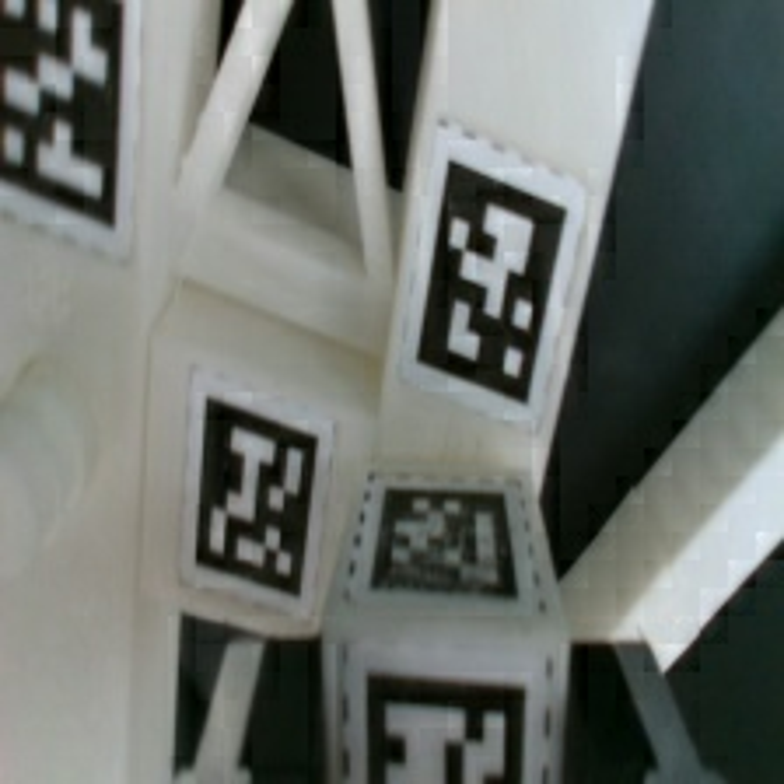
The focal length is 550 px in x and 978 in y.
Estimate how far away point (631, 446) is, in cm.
20.1
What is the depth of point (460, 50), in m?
0.085
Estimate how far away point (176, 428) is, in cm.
10.0
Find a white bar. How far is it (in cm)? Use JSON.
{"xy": [362, 103], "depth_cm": 9.5}
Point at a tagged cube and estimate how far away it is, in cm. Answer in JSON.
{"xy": [446, 642], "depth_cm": 6.7}
